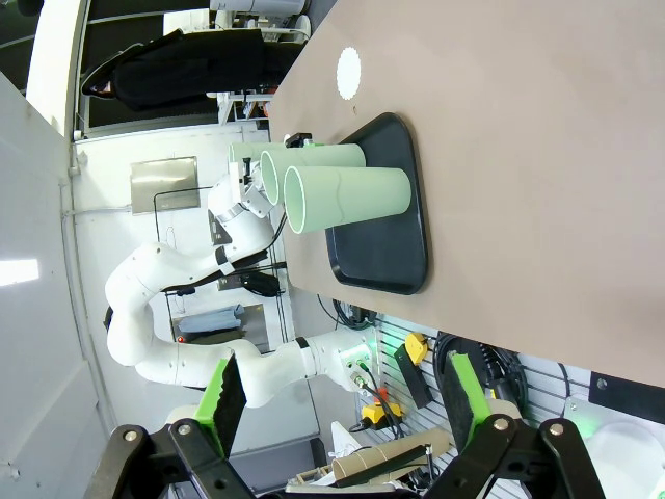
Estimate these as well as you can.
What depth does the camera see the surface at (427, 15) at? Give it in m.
Approx. 0.40 metres

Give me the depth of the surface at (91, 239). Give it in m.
Approx. 3.62 metres

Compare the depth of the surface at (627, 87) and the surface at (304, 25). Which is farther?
The surface at (304, 25)

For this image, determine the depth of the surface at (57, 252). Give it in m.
Approx. 3.07 metres

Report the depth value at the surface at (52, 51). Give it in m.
Approx. 2.84 metres

